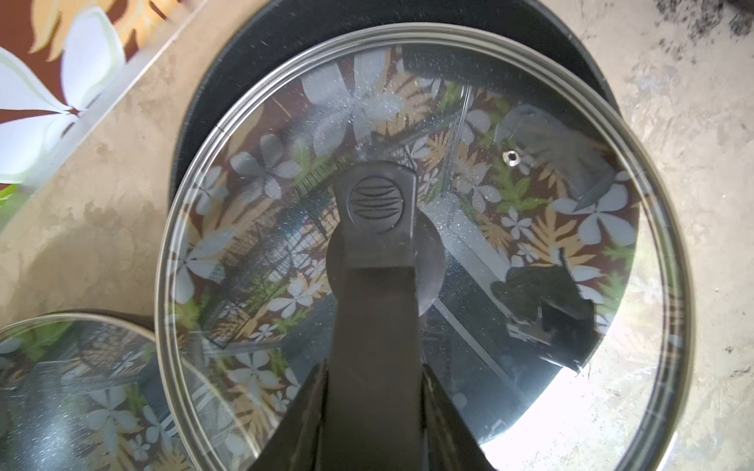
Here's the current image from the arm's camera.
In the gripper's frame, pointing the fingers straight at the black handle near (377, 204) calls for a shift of 0.1 cm right and 4.8 cm up.
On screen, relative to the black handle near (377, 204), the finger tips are lower.
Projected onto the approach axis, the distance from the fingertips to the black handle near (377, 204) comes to 4.1 cm.
